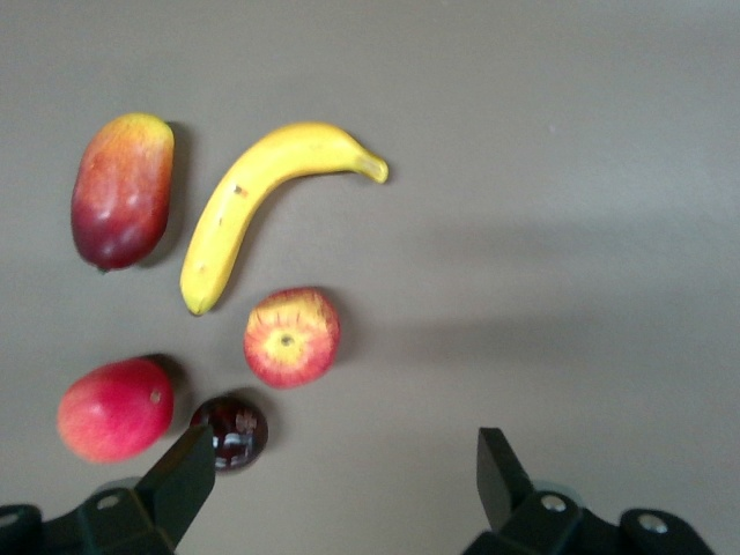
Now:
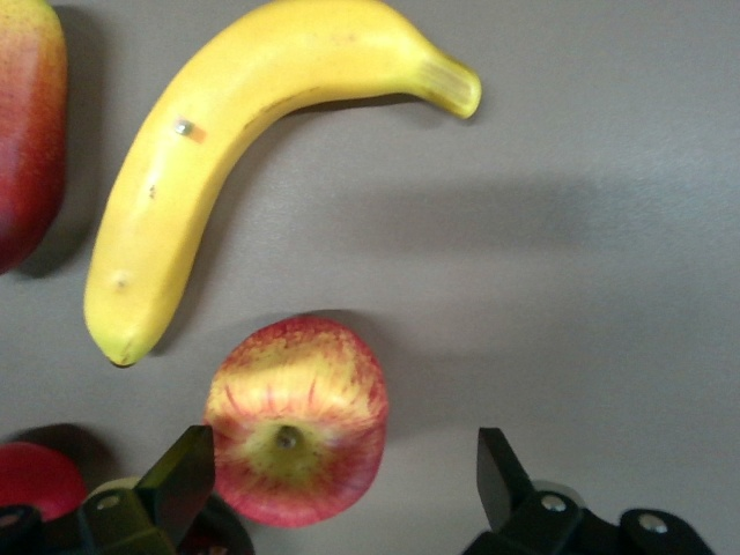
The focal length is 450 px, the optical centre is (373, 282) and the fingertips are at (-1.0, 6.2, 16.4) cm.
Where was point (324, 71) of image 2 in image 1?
[306, 161]
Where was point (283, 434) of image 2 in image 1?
[284, 338]
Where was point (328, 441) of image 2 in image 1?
[306, 342]
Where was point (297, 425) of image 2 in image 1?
[291, 334]
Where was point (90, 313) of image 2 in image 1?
[184, 284]
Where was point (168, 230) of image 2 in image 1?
[227, 241]
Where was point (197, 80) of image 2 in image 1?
[244, 166]
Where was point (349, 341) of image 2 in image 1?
[319, 297]
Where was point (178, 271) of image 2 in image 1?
[230, 262]
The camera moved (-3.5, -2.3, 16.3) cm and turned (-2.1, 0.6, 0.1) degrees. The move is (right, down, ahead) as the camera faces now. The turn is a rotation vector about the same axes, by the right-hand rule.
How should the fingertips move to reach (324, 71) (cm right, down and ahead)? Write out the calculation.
Same point in image 1: (306, 161)
Lens distortion: small
Without the rotation = (306, 161) rotated by (2.1, -0.6, -0.1) degrees = (300, 143)
Shift in y = 143 - 71 = 72 px
Pixels from centre = 143 - 282 = -139 px
Depth = (focal length · move down - pixels from centre · move ahead) / shift = (450 · (-2.3) - (-139) · 16.3) / 72 = (-1035 - (-2265.7)) / 72 = 1230.7 / 72 = 17.1 cm
Right of the camera = (x - centre x) · depth / focal length = (324 - 373) · 17.1 / 450 = -1.9 cm
Down from the camera = (y - centre y) · depth / focal length = (71 - 282) · 17.1 / 450 = -8.0 cm
From the fingertips = (right, down, depth) - fingertips = (-1.9, -8.0, 17.1) - (-1.0, 6.2, 16.4) = (-0.9, -14.2, 0.7) cm
Between the fingers? no
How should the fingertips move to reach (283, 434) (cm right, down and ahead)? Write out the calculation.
Same point in image 1: (284, 338)
Lens distortion: small
Without the rotation = (284, 338) rotated by (2.1, -0.6, -0.1) degrees = (280, 322)
Shift in y = 322 - 434 = -112 px
Pixels from centre = 322 - 282 = 40 px
Depth = (focal length · move down - pixels from centre · move ahead) / shift = (450 · (-2.3) - 40 · 16.3) / (-112) = (-1035 - 652) / (-112) = -1687 / (-112) = 15.1 cm
Right of the camera = (x - centre x) · depth / focal length = (283 - 373) · 15.1 / 450 = -3.0 cm
Down from the camera = (y - centre y) · depth / focal length = (434 - 282) · 15.1 / 450 = 5.1 cm
From the fingertips = (right, down, depth) - fingertips = (-3.0, 5.1, 15.1) - (-1.0, 6.2, 16.4) = (-2.0, -1.1, -1.3) cm
Between the fingers? maybe
